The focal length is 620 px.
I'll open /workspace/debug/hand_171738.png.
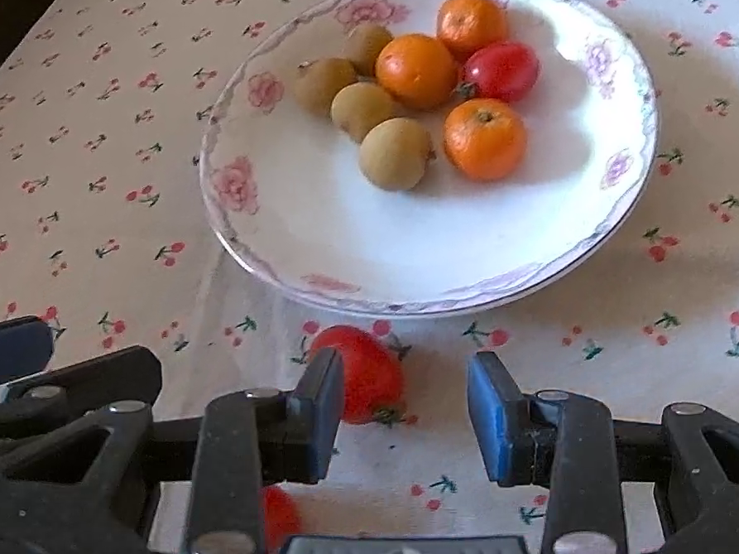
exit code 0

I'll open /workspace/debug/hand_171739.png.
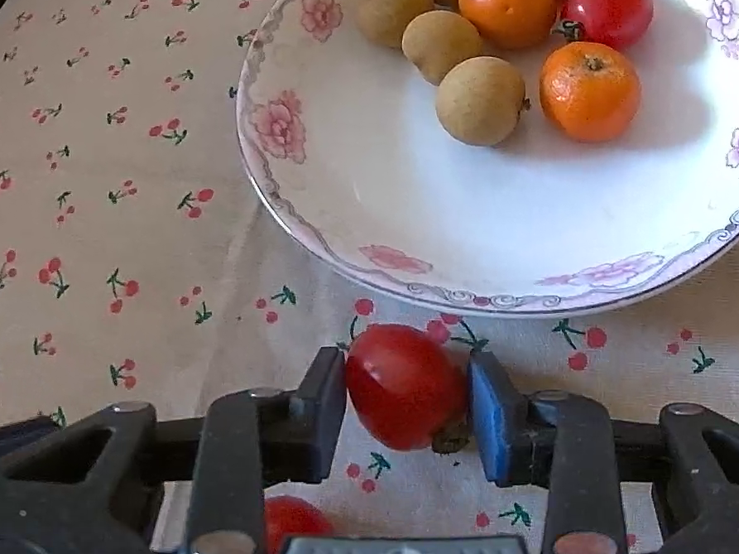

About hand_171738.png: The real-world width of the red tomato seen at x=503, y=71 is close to 32 mm.
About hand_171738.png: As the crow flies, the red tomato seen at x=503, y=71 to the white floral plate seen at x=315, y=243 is 105 mm.
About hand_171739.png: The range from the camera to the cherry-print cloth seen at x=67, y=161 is 247 mm.
